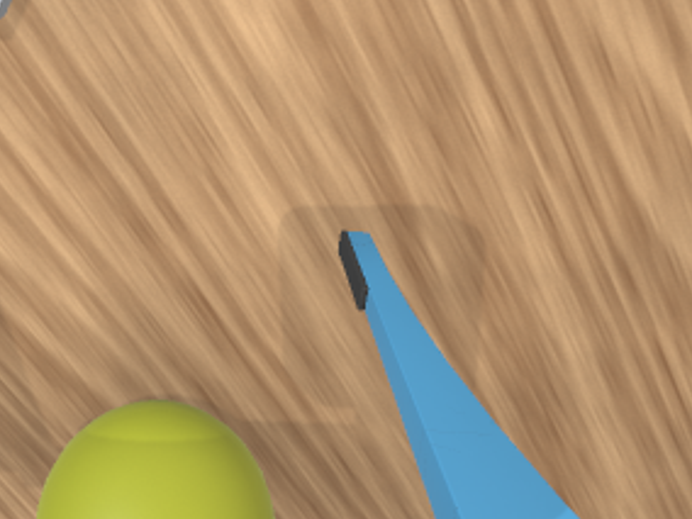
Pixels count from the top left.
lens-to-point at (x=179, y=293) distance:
7 inches.
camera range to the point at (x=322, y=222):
7 inches.
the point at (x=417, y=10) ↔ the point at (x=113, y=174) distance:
3 inches.
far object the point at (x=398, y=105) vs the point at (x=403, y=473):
The point at (x=403, y=473).
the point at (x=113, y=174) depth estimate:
6 inches.
